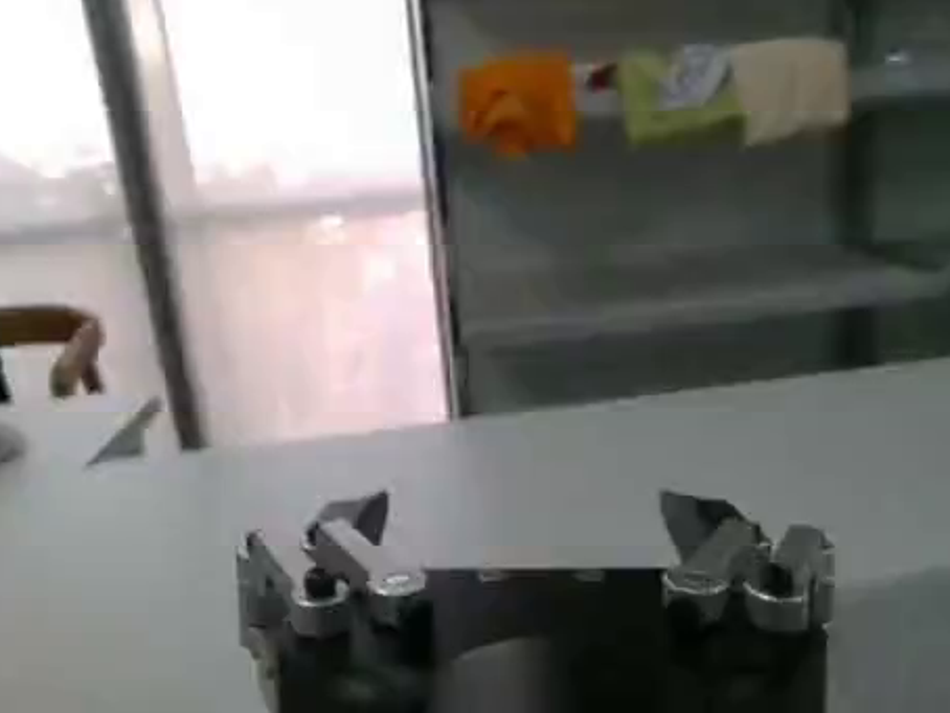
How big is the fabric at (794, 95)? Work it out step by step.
True size ≈ 15.0 cm
Edge pixels: (785, 39), (800, 132)
Apparent size = √((800 − 785)² + (132 − 39)²) = 94 px
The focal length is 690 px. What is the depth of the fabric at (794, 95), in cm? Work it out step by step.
Depth = focal length × true size / apparent size = 690 × 15.0 / 94 = 110.1 cm
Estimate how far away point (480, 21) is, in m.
1.408
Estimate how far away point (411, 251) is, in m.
1.699
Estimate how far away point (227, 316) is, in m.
1.734
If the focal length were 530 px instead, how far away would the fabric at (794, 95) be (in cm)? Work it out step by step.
Depth = focal length × true size / apparent size = 530 × 15.0 / 94 = 84.6 cm
